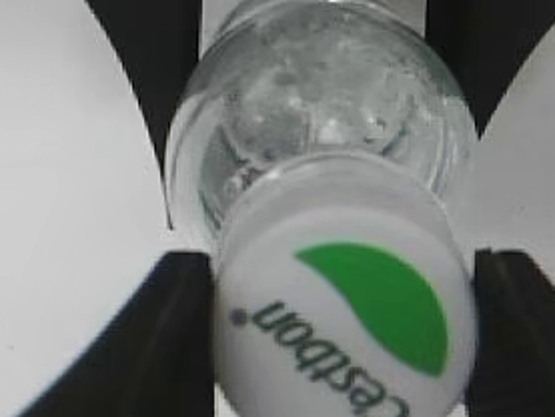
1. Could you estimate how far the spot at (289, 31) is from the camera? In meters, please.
0.170 metres
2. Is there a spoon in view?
No, there is no spoon in view.
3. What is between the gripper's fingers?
a clear bottle
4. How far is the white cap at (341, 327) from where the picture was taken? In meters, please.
0.110 metres
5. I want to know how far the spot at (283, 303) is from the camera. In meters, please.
0.110 metres
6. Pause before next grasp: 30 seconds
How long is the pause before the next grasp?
30 seconds
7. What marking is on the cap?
a green leaf-like shape and dark lettering
